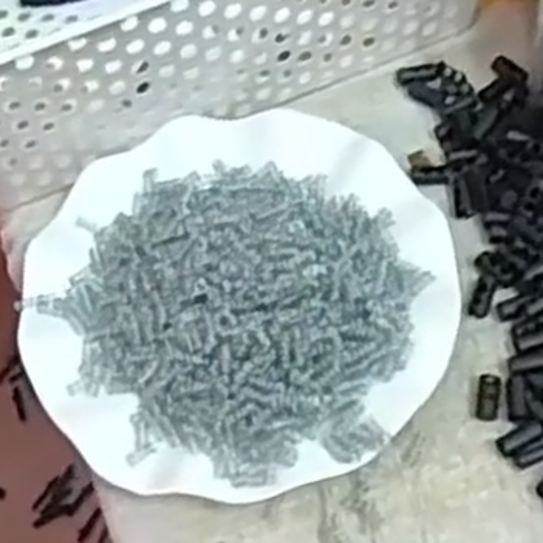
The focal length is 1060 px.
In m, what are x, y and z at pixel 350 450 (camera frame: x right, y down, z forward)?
(0.031, 0.070, 0.417)

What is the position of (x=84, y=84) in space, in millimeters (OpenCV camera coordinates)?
(-80, -80, 448)

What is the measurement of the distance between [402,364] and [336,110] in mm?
146

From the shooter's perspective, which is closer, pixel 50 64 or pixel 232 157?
pixel 50 64

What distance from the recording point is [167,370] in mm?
434

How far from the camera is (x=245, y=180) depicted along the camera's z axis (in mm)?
491

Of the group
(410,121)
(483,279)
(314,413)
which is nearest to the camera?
(314,413)

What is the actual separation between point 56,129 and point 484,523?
24.9 cm

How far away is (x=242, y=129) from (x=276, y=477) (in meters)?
0.169

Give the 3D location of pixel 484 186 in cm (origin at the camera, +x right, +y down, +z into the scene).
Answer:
(9.8, -3.9, 48.7)

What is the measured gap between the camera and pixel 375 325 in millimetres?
438

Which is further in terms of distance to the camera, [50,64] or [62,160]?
[62,160]

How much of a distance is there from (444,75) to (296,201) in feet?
0.389

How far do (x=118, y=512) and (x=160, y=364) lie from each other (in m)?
0.061

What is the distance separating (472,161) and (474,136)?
0.040 ft

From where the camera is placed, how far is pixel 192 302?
43.3cm

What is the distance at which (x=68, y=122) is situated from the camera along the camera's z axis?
1.557ft

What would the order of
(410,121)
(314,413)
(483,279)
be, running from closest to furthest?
(314,413) → (483,279) → (410,121)

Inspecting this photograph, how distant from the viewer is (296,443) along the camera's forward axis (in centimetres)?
41.9

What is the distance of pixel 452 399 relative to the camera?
1.460 ft

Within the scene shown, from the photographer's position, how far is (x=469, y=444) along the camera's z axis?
0.437 metres

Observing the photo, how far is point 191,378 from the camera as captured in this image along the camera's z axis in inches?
16.89

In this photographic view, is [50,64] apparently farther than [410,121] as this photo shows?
No
